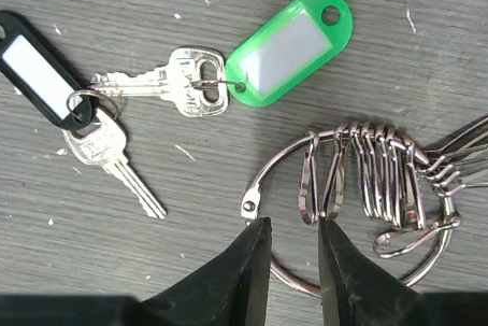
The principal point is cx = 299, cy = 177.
Find the displacement vector from the gripper fingertips to the black-tagged key, in centimetres, with components along the camera axes, x right, y down, z forward. (-9.8, -6.3, 0.0)
How would the fingertips need to move, in centimetres along the camera axes x right, y down, z forward, to reach the green tag? Give x, y, z. (0.3, -6.3, -1.1)
